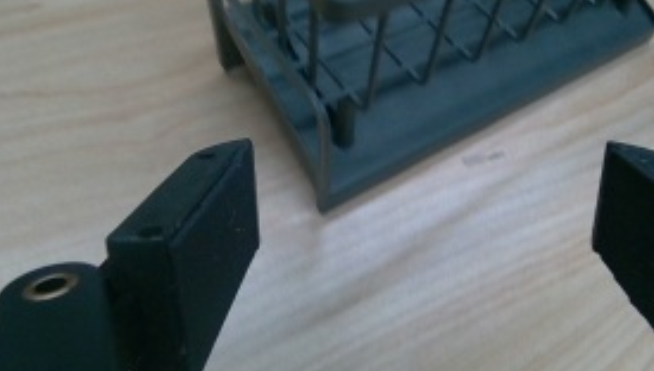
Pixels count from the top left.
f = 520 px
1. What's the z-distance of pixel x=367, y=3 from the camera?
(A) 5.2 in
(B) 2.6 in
A
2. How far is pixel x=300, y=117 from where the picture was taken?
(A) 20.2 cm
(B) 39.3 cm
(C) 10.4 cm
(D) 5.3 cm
A
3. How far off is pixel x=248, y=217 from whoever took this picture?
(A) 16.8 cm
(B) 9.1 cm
B
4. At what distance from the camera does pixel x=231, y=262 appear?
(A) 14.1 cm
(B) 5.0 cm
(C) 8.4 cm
C
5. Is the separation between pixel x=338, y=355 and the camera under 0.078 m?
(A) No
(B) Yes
A
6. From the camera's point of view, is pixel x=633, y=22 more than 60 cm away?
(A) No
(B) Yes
A
